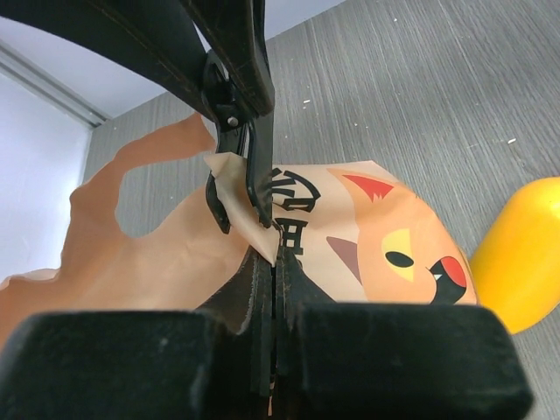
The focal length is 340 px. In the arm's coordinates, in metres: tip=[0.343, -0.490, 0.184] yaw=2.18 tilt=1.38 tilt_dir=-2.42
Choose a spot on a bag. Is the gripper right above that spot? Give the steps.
Bag: at (368, 242)
Spot straight below the gripper: (273, 253)
Offset right in the image ≈ 0.034 m
Offset up in the image ≈ 0.010 m
Image right, in the arm's axes = (cos(yaw), sin(yaw)) = (cos(2.18), sin(2.18)) = (-0.572, 0.820)
Image up, in the arm's axes = (-sin(yaw), cos(yaw)) = (-0.820, -0.572)
Move = offset right × image right + offset up × image up = 0.034 × (-0.572, 0.820) + 0.010 × (-0.820, -0.572) = (-0.028, 0.022) m
New position = tip + move = (0.343, -0.490) + (-0.028, 0.022) = (0.315, -0.468) m
Length of the move = √((-0.028)² + 0.022²) = 0.036 m
Lined up (within 0.02 m)? 0.036 ≥ 0.02, so no
